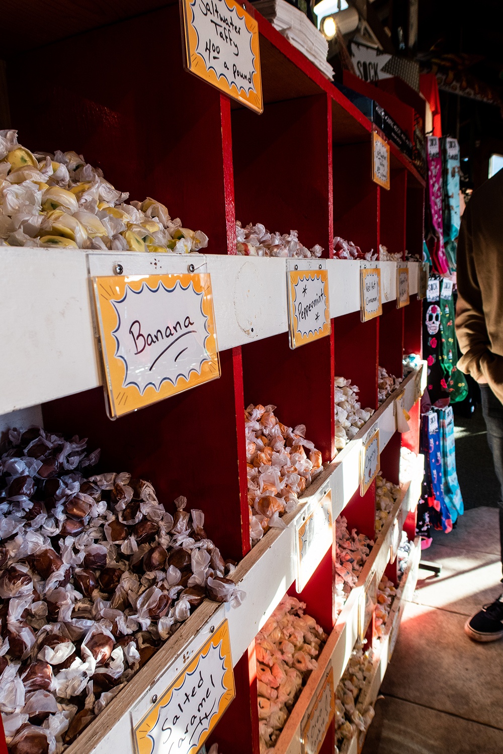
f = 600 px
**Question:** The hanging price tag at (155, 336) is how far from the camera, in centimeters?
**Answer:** Roughly 49.8 centimeters.

